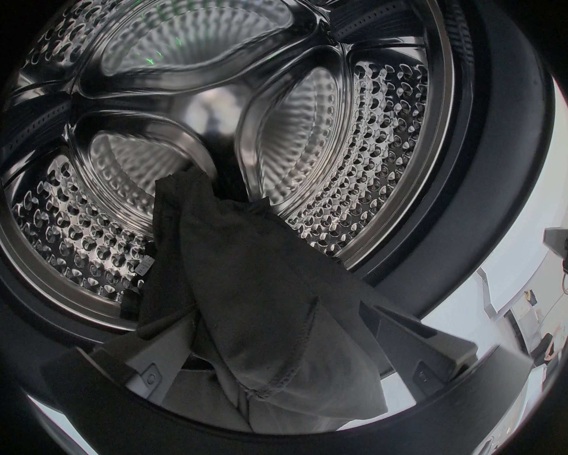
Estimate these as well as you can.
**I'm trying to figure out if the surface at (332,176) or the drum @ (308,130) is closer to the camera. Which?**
The drum @ (308,130)

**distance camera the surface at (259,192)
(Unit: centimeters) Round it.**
Approx. 28 cm

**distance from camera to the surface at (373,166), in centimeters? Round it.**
Approx. 24 cm

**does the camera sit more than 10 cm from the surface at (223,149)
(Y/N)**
Y

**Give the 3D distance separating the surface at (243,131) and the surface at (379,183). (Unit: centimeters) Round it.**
Approx. 24 cm

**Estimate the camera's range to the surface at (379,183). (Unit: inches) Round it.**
Approx. 9 in

